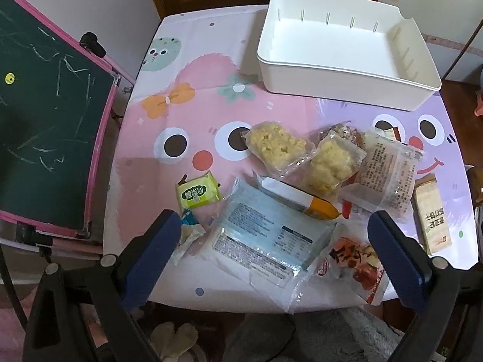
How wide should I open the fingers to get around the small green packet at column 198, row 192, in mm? Roughly 39 millimetres.
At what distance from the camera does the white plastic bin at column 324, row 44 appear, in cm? Roughly 45.6 centimetres.
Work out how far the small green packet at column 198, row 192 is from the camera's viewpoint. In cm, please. Roughly 31.8 centimetres.
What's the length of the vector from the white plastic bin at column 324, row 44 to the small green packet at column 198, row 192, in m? Roughly 0.386 metres.
